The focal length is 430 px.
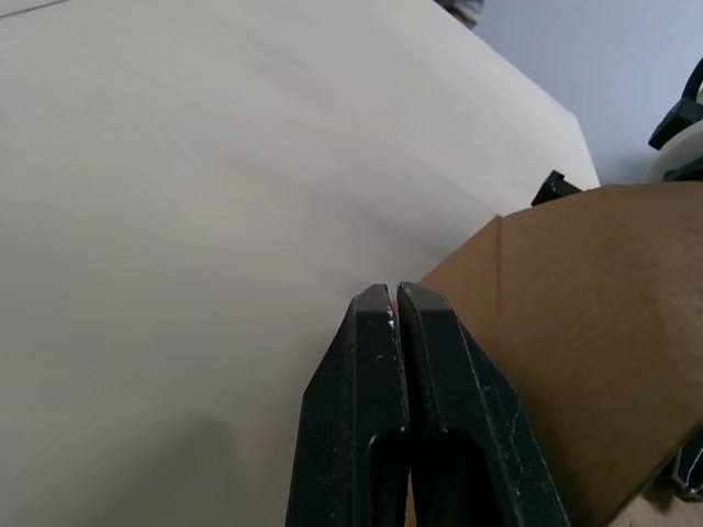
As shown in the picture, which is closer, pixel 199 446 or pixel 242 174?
pixel 199 446

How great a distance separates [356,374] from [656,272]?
0.054 metres

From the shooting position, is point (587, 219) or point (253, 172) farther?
point (253, 172)

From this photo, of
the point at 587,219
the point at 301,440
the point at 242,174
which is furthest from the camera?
the point at 242,174

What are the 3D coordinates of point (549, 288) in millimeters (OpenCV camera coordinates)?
(43, 6, 92)

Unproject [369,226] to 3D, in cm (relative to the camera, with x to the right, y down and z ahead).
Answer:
(0.8, -1.6, 19.2)

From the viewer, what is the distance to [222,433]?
0.102 meters

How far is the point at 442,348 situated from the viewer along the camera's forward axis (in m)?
0.068

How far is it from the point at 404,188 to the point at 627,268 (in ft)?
0.514

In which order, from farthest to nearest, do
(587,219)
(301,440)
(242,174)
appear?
1. (242,174)
2. (587,219)
3. (301,440)

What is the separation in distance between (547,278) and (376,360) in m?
0.049

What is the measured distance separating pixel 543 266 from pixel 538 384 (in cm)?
2.7

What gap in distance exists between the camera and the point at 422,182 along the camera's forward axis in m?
0.244

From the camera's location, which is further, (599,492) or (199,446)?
(199,446)

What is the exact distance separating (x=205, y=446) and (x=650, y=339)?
0.092 metres

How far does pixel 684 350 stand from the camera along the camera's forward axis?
0.207 feet

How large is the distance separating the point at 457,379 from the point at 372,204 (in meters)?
0.148

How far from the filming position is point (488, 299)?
10.2cm

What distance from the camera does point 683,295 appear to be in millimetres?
68

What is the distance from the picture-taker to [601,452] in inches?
2.57

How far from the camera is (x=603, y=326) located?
80 mm

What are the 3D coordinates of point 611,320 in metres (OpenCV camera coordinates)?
(0.048, 0.011, 0.079)

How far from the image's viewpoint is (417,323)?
7.3 cm
